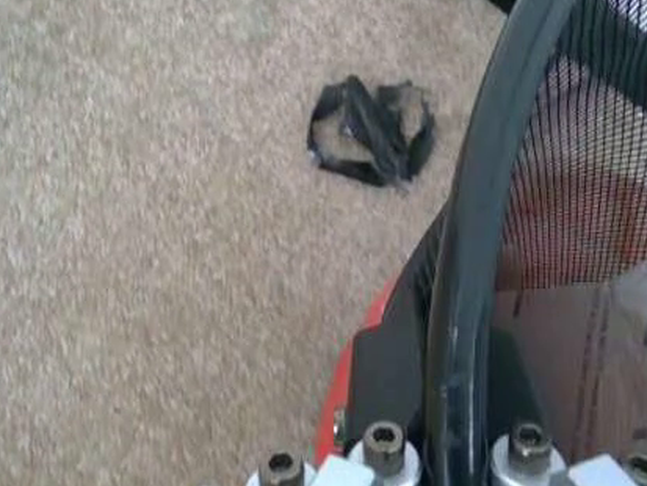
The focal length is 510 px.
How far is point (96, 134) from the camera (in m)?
0.304
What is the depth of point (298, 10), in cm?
37.1
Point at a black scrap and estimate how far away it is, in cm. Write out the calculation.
Pixel: (372, 121)
Endpoints: (308, 124), (433, 138)
Size in the image = √((433 - 308)² + (138 - 124)²) = 126 px
Physical size ≈ 9.7 cm
Distance = focal length · physical size / size in the image = 510 · 9.7 / 126 = 39.3 cm
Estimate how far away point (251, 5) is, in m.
0.358
